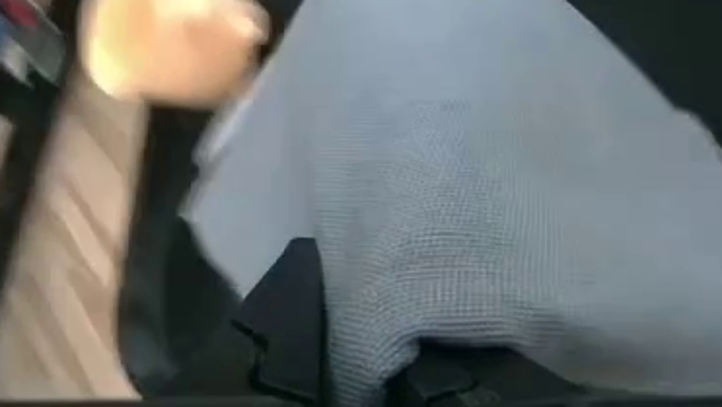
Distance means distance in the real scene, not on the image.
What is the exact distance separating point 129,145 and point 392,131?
1.586 feet

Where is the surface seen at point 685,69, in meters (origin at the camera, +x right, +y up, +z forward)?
(0.130, 0.055, 0.270)

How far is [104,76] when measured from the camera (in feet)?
1.277

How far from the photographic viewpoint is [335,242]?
9.1 centimetres

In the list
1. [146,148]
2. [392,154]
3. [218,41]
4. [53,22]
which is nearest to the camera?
[392,154]

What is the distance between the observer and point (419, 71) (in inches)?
4.28

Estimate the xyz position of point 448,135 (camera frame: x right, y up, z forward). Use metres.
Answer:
(0.013, 0.010, 0.096)

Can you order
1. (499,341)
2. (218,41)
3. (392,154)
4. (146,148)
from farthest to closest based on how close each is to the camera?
(146,148)
(218,41)
(392,154)
(499,341)

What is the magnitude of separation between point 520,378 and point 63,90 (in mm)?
643

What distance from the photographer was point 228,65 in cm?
40.1

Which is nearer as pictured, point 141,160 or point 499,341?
point 499,341

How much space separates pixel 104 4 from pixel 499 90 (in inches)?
14.30

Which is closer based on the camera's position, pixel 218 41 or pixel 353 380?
pixel 353 380

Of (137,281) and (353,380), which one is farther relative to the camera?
(137,281)

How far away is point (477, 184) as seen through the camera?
0.089 meters

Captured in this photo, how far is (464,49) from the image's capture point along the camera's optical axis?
4.53 inches

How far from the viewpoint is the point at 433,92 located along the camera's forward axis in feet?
0.343

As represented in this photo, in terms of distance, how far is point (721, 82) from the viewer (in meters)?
0.262

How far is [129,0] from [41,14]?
11.32 inches

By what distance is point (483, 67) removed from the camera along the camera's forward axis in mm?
112

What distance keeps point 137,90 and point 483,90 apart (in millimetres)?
322

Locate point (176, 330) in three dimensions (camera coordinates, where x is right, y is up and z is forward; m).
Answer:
(-0.143, -0.098, 0.482)

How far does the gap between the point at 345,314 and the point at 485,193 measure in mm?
25
